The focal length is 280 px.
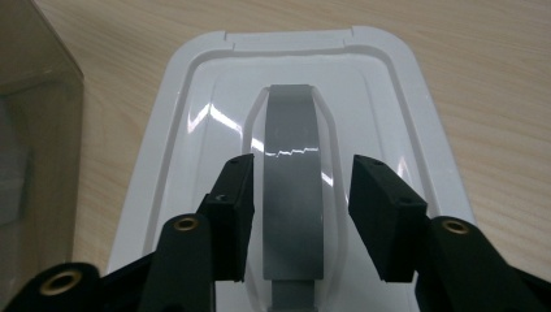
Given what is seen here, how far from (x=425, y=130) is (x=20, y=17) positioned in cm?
23.3

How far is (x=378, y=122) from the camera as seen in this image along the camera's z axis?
6.81 inches

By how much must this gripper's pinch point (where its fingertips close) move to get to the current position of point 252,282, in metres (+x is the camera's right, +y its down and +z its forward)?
(-0.017, 0.042, -0.004)

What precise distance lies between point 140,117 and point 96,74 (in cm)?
6.2

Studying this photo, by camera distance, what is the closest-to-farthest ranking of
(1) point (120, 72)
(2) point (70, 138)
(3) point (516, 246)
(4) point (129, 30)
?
(3) point (516, 246) < (2) point (70, 138) < (1) point (120, 72) < (4) point (129, 30)

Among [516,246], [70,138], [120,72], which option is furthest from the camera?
[120,72]

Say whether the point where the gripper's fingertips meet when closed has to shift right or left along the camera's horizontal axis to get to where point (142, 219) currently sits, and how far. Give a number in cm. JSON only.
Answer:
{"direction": "left", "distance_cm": 7.6}

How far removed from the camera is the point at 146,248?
0.135m

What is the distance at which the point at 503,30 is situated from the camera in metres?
0.214

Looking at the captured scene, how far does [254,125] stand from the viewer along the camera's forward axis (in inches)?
6.81

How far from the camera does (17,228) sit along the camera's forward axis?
154mm

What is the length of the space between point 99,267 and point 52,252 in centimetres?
2.7

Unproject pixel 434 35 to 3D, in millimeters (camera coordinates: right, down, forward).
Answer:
(123, -92, 215)

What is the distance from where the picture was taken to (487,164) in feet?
0.521

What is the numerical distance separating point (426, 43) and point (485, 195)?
122mm

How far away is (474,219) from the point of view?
0.444ft

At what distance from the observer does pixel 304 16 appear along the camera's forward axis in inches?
9.26

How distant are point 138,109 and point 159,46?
6.5cm

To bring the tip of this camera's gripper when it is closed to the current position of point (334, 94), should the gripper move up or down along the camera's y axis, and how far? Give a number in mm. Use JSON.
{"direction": "up", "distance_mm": 47}

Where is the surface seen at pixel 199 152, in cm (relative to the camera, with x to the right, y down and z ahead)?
(-4.4, -0.2, 16.4)

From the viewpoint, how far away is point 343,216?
146 mm

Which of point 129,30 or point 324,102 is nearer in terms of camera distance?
point 324,102

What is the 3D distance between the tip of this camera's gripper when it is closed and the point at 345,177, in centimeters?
5.6

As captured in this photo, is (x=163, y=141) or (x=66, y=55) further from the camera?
(x=66, y=55)

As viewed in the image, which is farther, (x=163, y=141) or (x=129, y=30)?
(x=129, y=30)

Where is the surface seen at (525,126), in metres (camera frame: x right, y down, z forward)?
(0.152, -0.018, 0.170)

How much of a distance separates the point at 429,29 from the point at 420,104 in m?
0.088
